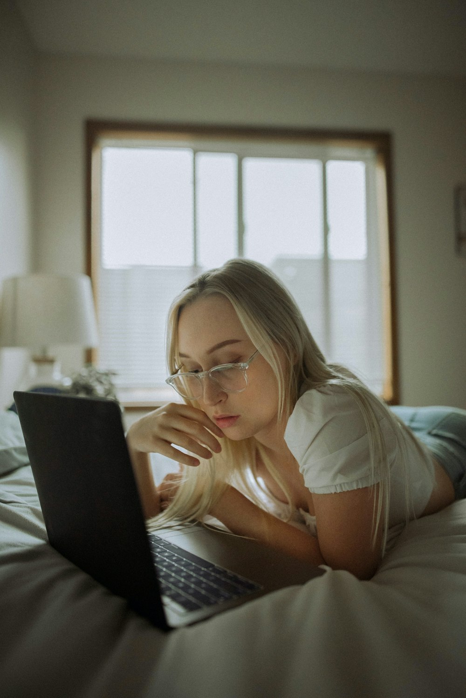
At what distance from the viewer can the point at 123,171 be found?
3.30 metres

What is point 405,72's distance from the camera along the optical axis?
136 inches

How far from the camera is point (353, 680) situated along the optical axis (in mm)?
424

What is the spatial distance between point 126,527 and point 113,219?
119 inches

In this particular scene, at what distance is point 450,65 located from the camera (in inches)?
134

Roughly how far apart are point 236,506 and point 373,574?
253 mm

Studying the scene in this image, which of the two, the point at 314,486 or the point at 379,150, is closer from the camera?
the point at 314,486

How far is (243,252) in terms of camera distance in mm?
3383

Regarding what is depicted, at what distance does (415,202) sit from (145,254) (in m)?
1.92

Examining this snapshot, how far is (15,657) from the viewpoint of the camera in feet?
1.45

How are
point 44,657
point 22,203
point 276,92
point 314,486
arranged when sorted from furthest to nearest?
point 276,92, point 22,203, point 314,486, point 44,657

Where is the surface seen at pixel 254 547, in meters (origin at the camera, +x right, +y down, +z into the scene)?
(0.03, 0.31, 0.76)

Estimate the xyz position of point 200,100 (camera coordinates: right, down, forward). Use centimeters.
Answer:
(-22, -165, 328)

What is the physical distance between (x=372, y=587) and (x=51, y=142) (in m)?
3.32

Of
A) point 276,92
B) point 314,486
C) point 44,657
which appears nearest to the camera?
point 44,657

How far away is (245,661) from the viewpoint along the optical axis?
0.43m

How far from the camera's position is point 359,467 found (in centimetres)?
77

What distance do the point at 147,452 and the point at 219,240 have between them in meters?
2.60

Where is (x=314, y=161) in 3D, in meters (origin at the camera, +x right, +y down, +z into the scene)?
(0.57, -1.31, 3.46)

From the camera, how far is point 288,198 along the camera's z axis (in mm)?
3424

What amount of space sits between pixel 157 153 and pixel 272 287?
2.70m

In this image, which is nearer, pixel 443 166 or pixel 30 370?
pixel 30 370
